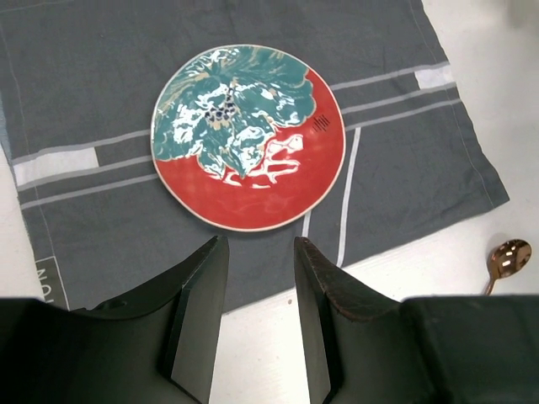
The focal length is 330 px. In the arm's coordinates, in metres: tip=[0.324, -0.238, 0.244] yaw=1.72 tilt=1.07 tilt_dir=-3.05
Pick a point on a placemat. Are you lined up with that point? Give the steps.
Placemat: at (87, 66)
Where the gripper would land if lowered vertically: (244, 256)
Offset right in the image ≈ -0.181 m
Offset up in the image ≈ 0.211 m
Image right, in the arm's axes = (cos(yaw), sin(yaw)) = (cos(1.72), sin(1.72)) = (-0.149, 0.989)
Image up, in the arm's axes = (-sin(yaw), cos(yaw)) = (-0.989, -0.149)
Move = offset right * image right + offset up * image up = -0.181 * (-0.149, 0.989) + 0.211 * (-0.989, -0.149) = (-0.182, -0.210) m
Target = tip + move = (0.324, -0.238) + (-0.182, -0.210) = (0.142, -0.448) m
Length of the move = sqrt((-0.182)^2 + (-0.210)^2) = 0.278 m
Lined up (within 0.02 m)? 0.278 >= 0.02, so no
